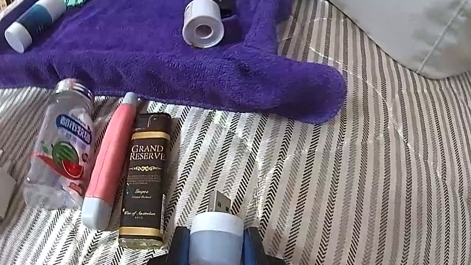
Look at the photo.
Which side of centre, left or right, is the only one the pink tube is absent from?
right

Would cropping away the left half of the photo leave the black Grand Reserve lighter in it?
no

If the pink tube were pushed a little toward the left edge of the frame, would it get farther from the centre?
yes

